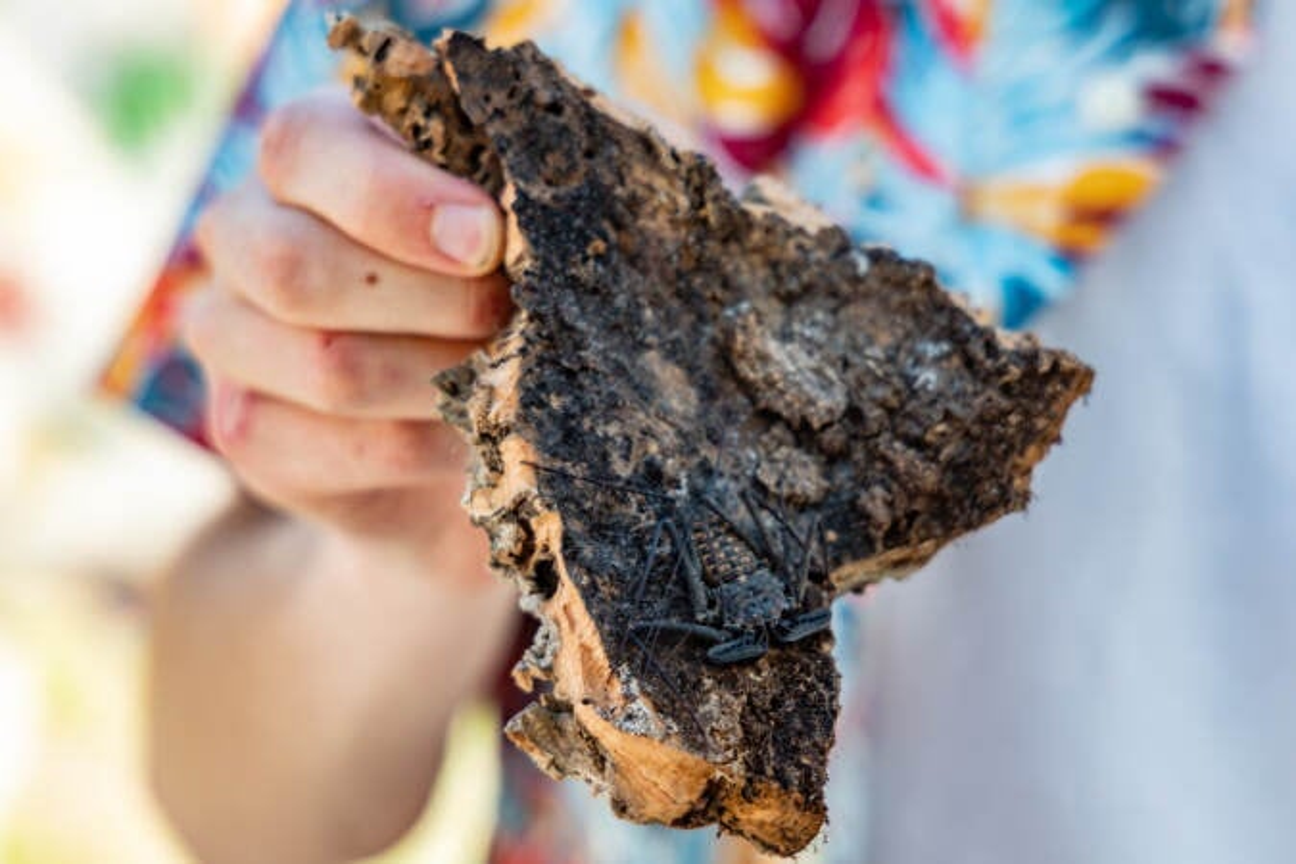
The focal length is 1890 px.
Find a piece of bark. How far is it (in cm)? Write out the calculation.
Pixel: (694, 429)
Endpoints: (532, 48), (820, 826)
Size in pixels = sqrt((820 - 532)^2 + (826 - 48)^2) = 830 px
True size ≈ 15.5 cm
Distance = focal length * true size / size in pixels = 1890 * 15.5 / 830 = 35.3 cm
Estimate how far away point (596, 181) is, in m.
0.356
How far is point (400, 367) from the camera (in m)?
0.411
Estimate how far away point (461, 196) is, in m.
0.365
